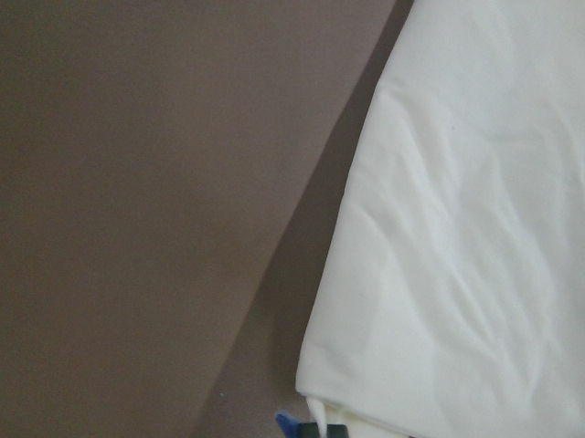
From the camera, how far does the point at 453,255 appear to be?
0.23 m

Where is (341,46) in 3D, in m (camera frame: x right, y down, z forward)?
(0.026, -0.093, 0.226)

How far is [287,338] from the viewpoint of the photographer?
0.691 feet

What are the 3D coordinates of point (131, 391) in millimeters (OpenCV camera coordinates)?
(-75, 79, 197)

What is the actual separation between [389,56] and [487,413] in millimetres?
196

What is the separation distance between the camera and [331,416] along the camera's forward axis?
0.584 ft

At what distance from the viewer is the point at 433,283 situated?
222mm

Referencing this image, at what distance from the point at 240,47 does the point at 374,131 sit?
0.08 meters

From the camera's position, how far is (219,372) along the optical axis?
0.669 feet

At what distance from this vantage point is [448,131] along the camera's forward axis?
232 mm

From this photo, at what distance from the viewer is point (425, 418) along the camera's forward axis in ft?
0.68

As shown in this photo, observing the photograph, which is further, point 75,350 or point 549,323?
point 549,323

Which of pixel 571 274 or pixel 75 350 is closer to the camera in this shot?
pixel 75 350

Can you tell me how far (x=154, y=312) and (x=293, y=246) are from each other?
74 mm

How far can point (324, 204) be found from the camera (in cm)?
21.8

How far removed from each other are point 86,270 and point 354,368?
131 mm

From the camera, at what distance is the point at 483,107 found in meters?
0.24

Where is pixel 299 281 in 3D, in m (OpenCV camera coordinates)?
(0.003, 0.030, 0.213)

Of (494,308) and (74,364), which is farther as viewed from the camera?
(494,308)

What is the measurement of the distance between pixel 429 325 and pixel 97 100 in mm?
199

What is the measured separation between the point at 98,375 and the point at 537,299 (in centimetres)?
22.8
